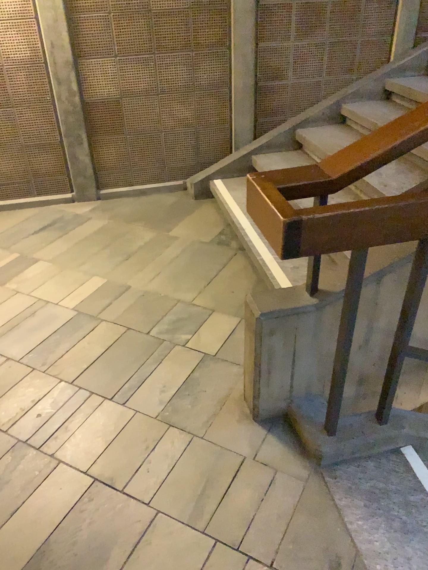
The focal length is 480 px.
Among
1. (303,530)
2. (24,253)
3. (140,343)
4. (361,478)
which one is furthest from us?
(24,253)

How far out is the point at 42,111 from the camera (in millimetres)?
3182

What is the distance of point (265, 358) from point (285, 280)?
652 mm

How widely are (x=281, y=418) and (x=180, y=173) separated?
232cm

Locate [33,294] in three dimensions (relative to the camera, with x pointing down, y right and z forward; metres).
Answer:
(0.08, -0.96, 2.55)

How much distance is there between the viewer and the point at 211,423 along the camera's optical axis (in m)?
1.78

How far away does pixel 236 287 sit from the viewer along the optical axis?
2535mm

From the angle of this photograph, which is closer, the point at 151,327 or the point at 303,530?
the point at 303,530

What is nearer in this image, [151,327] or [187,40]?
[151,327]

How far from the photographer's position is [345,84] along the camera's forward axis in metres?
3.52

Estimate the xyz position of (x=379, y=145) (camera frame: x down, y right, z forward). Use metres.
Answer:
(-0.37, 0.46, 1.33)

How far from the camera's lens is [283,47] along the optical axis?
3.30m

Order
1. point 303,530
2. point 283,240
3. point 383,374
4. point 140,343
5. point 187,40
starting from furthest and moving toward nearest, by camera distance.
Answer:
point 187,40 > point 140,343 > point 383,374 > point 303,530 > point 283,240

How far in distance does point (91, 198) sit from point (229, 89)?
1.27m

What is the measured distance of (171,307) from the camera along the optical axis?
2.41 meters

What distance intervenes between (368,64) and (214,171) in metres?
1.38

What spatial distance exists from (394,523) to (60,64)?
307 cm

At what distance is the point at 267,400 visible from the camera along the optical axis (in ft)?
5.66

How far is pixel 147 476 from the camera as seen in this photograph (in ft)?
5.24

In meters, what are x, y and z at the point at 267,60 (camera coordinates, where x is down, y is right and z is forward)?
(-1.53, 0.38, 3.32)

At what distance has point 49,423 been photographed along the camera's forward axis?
180cm

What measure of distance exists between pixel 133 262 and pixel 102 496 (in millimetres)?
1487

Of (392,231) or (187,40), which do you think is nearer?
(392,231)
